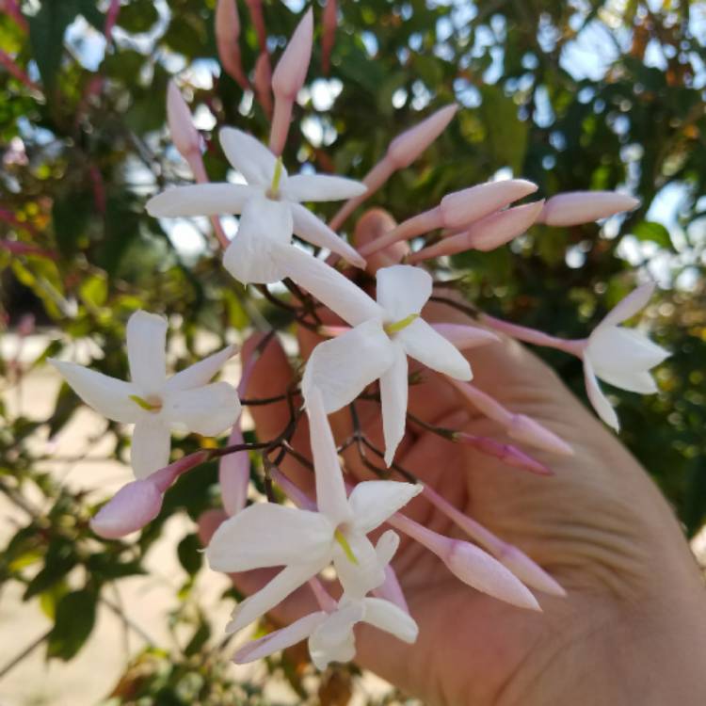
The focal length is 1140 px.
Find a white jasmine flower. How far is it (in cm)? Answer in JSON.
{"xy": [312, 532], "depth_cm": 13.4}
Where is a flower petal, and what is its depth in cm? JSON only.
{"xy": [326, 463], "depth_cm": 13.5}
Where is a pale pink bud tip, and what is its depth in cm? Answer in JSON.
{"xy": [488, 575], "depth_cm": 14.4}
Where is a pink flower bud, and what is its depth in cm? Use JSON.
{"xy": [585, 207], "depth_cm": 16.5}
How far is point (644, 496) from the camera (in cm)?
21.1
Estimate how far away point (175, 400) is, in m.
0.14
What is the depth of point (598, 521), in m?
0.21
